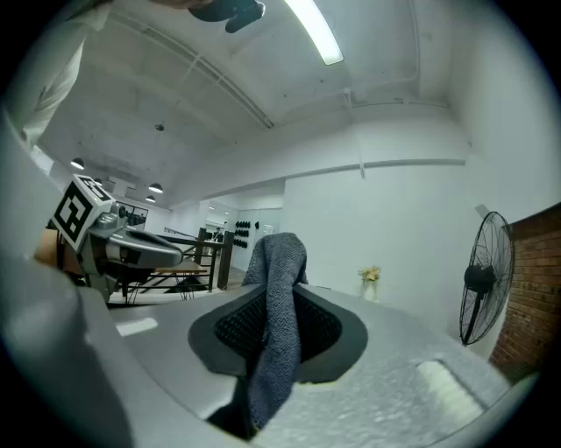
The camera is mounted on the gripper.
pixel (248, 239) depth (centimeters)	473.1
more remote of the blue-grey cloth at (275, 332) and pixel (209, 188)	pixel (209, 188)
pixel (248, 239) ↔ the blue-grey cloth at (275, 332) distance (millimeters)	4843
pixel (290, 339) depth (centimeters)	7.6
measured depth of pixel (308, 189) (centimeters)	163.0
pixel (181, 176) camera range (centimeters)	469.7
